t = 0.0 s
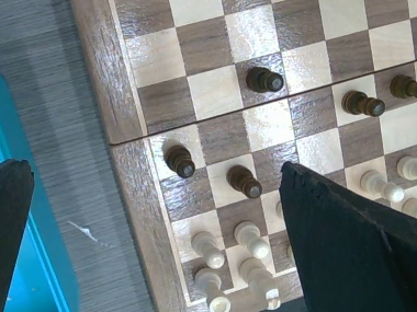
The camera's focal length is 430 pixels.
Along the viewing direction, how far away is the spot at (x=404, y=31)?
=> 286 millimeters
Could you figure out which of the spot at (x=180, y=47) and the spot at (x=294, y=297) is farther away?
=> the spot at (x=294, y=297)
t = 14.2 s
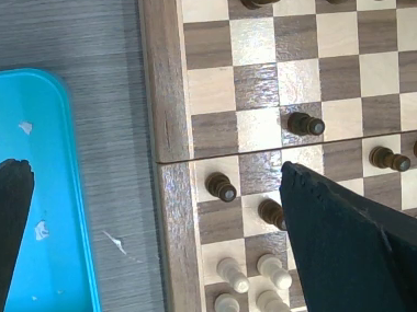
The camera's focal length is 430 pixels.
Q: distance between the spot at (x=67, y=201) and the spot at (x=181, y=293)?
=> 99 millimeters
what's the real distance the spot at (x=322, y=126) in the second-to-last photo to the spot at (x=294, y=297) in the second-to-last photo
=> 123 millimeters
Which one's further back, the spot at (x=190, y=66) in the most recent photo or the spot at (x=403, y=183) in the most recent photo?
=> the spot at (x=403, y=183) in the most recent photo
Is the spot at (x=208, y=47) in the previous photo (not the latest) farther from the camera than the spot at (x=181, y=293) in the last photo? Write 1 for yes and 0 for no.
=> 0
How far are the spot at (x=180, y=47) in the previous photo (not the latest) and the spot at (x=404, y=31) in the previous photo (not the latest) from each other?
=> 149 millimeters
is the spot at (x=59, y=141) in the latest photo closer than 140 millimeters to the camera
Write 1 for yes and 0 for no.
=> 0
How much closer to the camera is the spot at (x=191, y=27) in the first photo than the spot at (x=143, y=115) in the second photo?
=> 47 millimeters
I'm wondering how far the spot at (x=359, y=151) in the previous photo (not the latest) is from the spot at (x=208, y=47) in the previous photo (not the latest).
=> 126 millimeters
